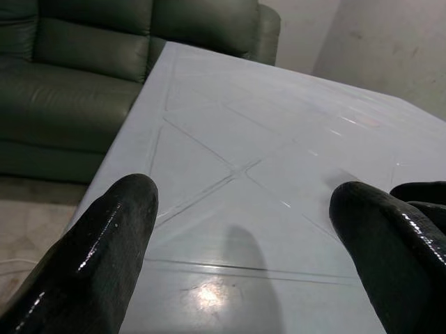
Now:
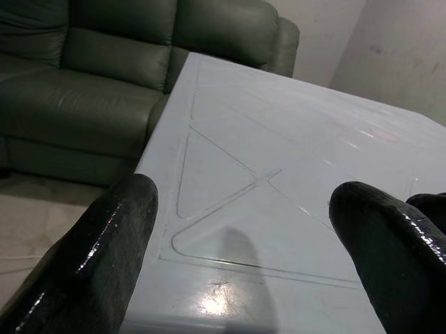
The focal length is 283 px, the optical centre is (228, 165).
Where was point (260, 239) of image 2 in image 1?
[236, 236]
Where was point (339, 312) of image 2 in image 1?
[320, 312]
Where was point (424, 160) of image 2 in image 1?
[405, 144]
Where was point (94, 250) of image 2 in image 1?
on the gripper
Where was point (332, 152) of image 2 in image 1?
[314, 140]
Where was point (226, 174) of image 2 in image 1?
[200, 167]
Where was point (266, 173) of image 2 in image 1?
[244, 165]
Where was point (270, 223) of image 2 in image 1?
[247, 218]
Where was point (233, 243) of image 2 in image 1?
[205, 242]
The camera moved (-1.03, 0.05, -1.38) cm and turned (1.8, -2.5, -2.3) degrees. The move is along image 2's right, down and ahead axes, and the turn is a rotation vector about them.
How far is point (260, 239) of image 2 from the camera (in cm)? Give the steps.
Match in image 1: (236, 236)
Lens distortion: small
With the camera's turn undone = (236, 236) rotated by (-1.8, 2.5, 2.3) degrees = (245, 246)
Shift in x = 245 - 260 = -15 px
Pixels from centre = 245 - 228 = 17 px
Depth = (focal length × move right - pixels from centre × move ahead) / shift = (283 × (-1.03) - 17 × (-1.38)) / (-15) = (-291.49 - (-23.46)) / (-15) = -268.03 / (-15) = 17.9 cm
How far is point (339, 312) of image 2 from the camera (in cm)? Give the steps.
Match in image 1: (320, 312)
Lens distortion: small
With the camera's turn undone = (320, 312) rotated by (-1.8, 2.5, 2.3) degrees = (329, 330)
Shift in y = 330 - 312 = 18 px
Pixels from centre = 330 - 165 = 165 px
Depth = (focal length × move down - pixels from centre × move ahead) / shift = (283 × 0.05 - 165 × (-1.38)) / 18 = (14.15 - (-227.7)) / 18 = 241.85 / 18 = 13.4 cm
